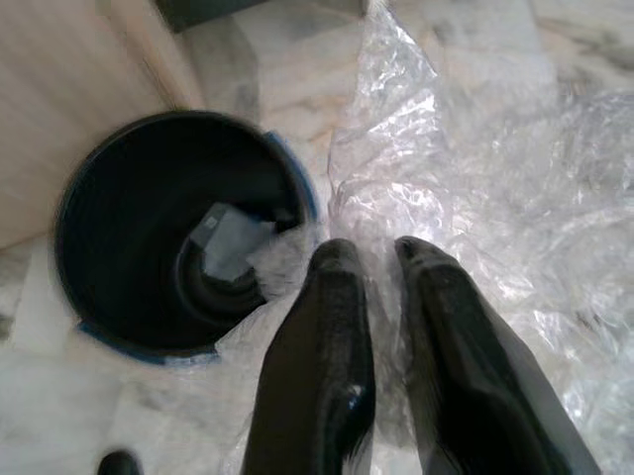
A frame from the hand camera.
**Question:** What's the depth of pixel 15,178 in this frame (cm)? Roughly is fine. Digits only.
**Answer:** 49

**Question:** What's the depth of pixel 264,69 in this frame (cm)? Roughly is fine. Digits only.
**Answer:** 85

**Question:** What's the depth of pixel 506,49 in this frame (cm)? Roughly is fine. Digits only.
**Answer:** 86

**Question:** What's the depth of pixel 167,425 in this frame (cm)? Roughly is fine. Digits only.
**Answer:** 66

